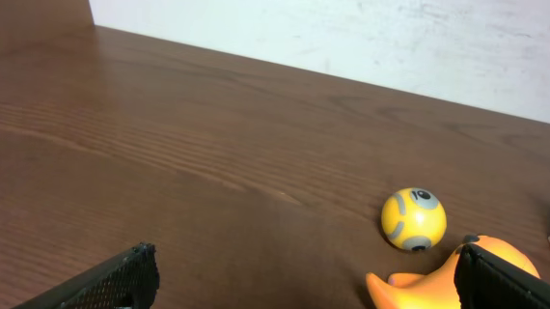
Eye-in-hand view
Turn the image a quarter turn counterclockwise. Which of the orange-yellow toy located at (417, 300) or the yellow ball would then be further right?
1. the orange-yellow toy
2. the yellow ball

1.

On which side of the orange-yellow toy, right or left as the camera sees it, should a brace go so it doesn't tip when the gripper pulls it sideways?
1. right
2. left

2.

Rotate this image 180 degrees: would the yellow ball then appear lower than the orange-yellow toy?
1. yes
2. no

1.

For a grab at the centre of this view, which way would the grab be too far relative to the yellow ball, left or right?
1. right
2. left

2.

